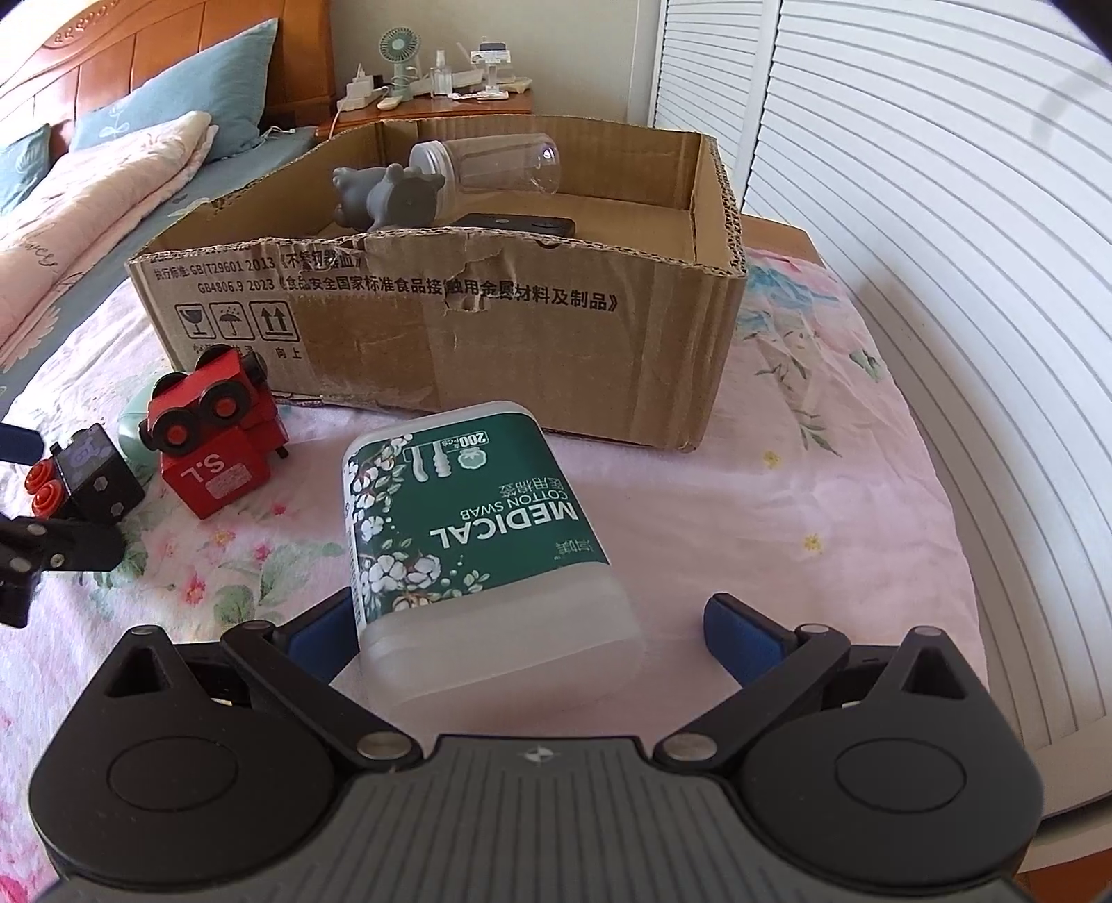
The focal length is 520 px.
Looking at the green label and the grey toy animal, what sits nearer the lens is the green label.
The physical width of the green label comes out to 6 cm.
The z-distance from the camera to the wooden nightstand is 91 cm.
